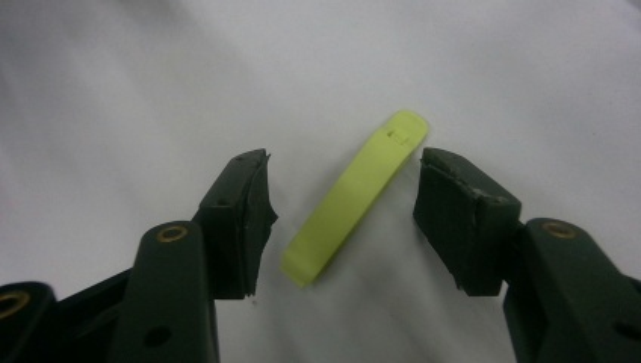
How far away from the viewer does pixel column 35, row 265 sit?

Around 13.4 centimetres.

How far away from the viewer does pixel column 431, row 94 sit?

Around 11.4 centimetres.

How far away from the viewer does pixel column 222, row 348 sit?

Around 11.3 centimetres.

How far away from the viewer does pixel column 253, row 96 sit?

Around 12.8 centimetres.

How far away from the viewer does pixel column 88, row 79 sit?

Around 14.6 centimetres.

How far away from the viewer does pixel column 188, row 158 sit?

Around 12.9 centimetres.

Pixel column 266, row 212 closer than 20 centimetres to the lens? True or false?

true

